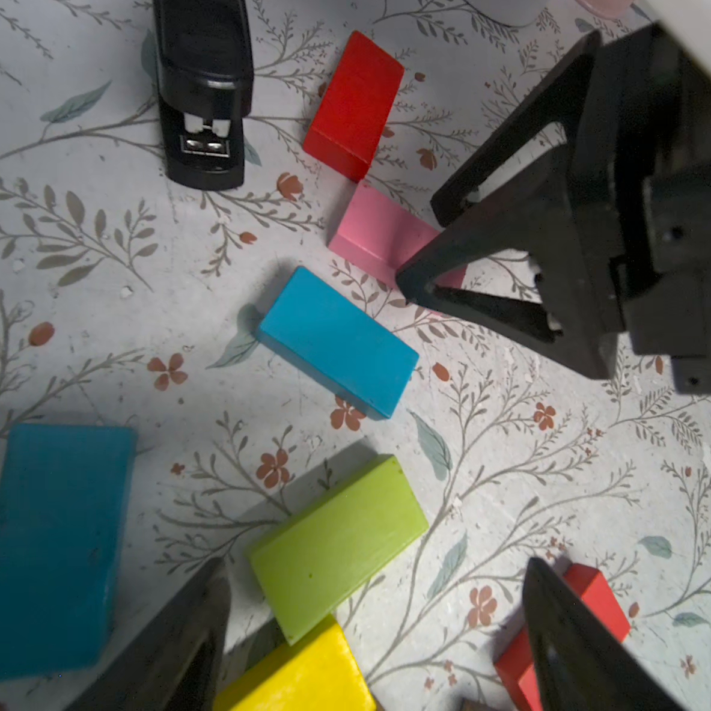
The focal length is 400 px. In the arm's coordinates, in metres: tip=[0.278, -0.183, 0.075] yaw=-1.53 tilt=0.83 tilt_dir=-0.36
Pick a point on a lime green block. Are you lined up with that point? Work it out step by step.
Lime green block: at (339, 540)
Spot straight below the gripper: (320, 547)
Gap right in the picture ≈ 0.007 m
Gap up in the picture ≈ 0.002 m
Picture right, in the arm's axes = (cos(yaw), sin(yaw)) = (cos(-1.53), sin(-1.53)) = (0.041, -0.999)
Picture up, in the arm's axes = (-sin(yaw), cos(yaw)) = (0.999, 0.041)
Move = gap right × picture right + gap up × picture up = 0.007 × (0.041, -0.999) + 0.002 × (0.999, 0.041) = (0.002, -0.007) m
Goal = tip + move = (0.278, -0.183) + (0.002, -0.007) = (0.280, -0.190) m
Length of the move = √(0.002² + (-0.007)²) = 0.007 m
Lined up (within 0.02 m)? 0.007 < 0.02, so yes
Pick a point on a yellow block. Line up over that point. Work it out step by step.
Yellow block: at (297, 674)
Spot straight below the gripper: (320, 547)
Gap right in the picture ≈ -0.005 m
Gap up in the picture ≈ -0.034 m
Picture right, in the arm's axes = (cos(yaw), sin(yaw)) = (cos(-1.53), sin(-1.53)) = (0.041, -0.999)
Picture up, in the arm's axes = (-sin(yaw), cos(yaw)) = (0.999, 0.041)
Move = gap right × picture right + gap up × picture up = -0.005 × (0.041, -0.999) + (-0.034) × (0.999, 0.041) = (-0.034, 0.004) m
Goal = tip + move = (0.278, -0.183) + (-0.034, 0.004) = (0.244, -0.179) m
Length of the move = √((-0.034)² + 0.004²) = 0.034 m
Already lined up (within 0.02 m)? 0.034 ≥ 0.02, so no
